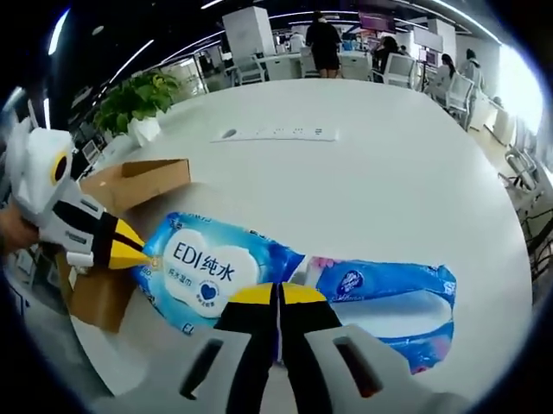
depth reading for the long white strip @ column 276, row 132 ... 0.368 m.
viewer distance to the round white table @ column 371, row 173 ... 0.243 m.
3D dist the surface at column 124, row 236 to the open brown cardboard shoe box @ column 130, row 185 ... 0.068 m.
point-to-point distance the potted plant @ column 138, row 100–the long white strip @ column 276, row 132 ... 0.526 m.
more distant of the surface at column 124, row 236 / the open brown cardboard shoe box @ column 130, row 185 ... The open brown cardboard shoe box @ column 130, row 185.
the surface at column 230, row 187-the potted plant @ column 138, row 100 closer to camera ... The surface at column 230, row 187.
the surface at column 426, row 249 depth from viewpoint ... 0.152 m.
the surface at column 191, row 192 range from camera ... 0.289 m.
